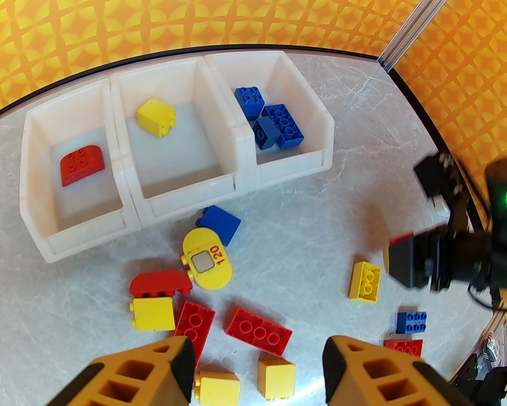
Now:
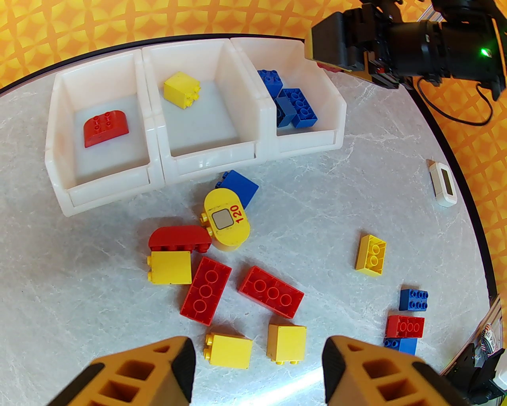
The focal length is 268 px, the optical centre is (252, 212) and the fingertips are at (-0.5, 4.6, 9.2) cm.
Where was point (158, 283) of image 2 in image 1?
[142, 329]
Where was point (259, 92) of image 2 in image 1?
[235, 118]
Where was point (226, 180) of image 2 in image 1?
[206, 216]
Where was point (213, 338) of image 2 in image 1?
[201, 379]
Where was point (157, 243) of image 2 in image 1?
[138, 290]
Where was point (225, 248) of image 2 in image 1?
[208, 290]
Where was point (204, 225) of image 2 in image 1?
[185, 267]
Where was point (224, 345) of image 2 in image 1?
[212, 386]
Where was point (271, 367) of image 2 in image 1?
[262, 402]
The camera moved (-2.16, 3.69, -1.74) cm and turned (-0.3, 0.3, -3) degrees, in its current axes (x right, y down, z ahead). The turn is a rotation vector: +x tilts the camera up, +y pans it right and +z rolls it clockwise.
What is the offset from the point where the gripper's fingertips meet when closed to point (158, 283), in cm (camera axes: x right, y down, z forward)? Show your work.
In image 1: (142, 329)
Lens distortion: too large to triangulate
Depth ≈ 23.3 cm
Right of the camera ≈ -8.8 cm
Down from the camera ≈ 6.6 cm
From the fingertips = (right, down, depth) - fingertips = (-8.8, 6.6, 23.3) - (-0.5, 4.6, 9.2) = (-8.3, 2.0, 14.1) cm
Between the fingers? no
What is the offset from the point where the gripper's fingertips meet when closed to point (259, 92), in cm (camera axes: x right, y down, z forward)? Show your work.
In image 1: (235, 118)
Lens distortion: too large to triangulate
Depth ≈ 27.9 cm
Right of the camera ≈ 0.8 cm
Down from the camera ≈ -13.6 cm
From the fingertips = (right, down, depth) - fingertips = (0.8, -13.6, 27.9) - (-0.5, 4.6, 9.2) = (1.3, -18.2, 18.7) cm
Between the fingers? no
